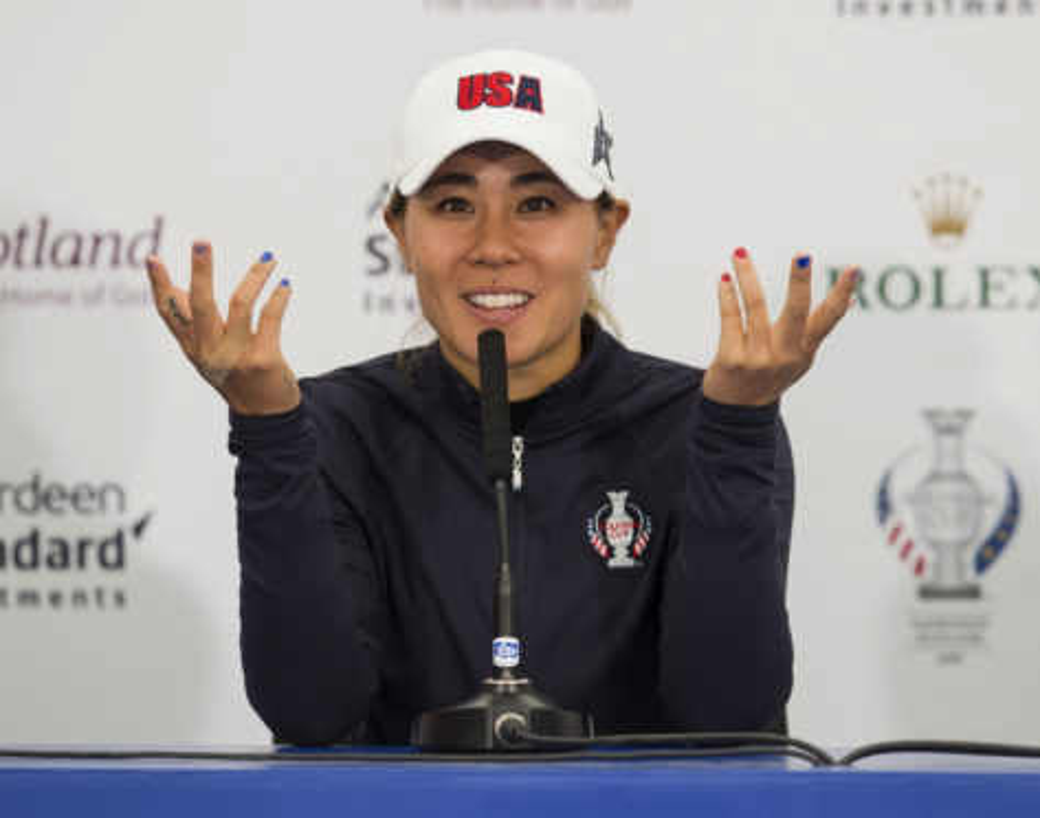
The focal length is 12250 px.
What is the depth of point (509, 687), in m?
7.995
